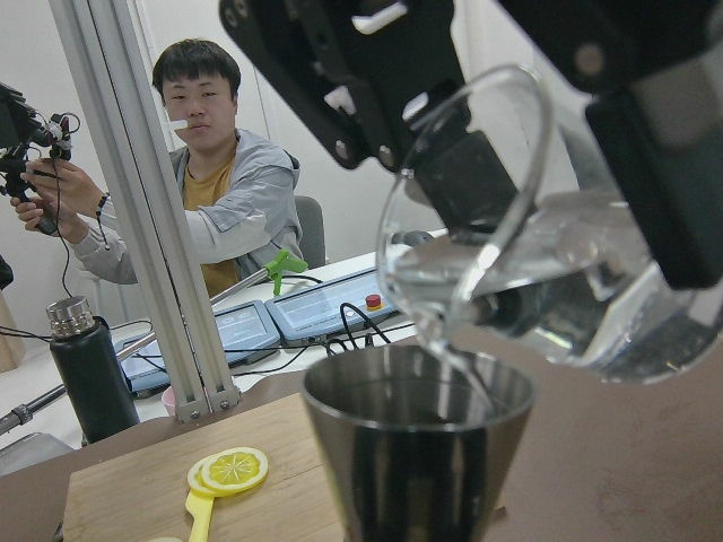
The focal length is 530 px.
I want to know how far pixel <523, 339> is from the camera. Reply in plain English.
That's 16.3 centimetres.
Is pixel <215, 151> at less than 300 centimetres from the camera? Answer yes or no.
yes
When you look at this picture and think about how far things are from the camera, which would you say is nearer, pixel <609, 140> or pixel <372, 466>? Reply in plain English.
Looks like pixel <609, 140>.
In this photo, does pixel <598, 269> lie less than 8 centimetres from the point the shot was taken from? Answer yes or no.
no
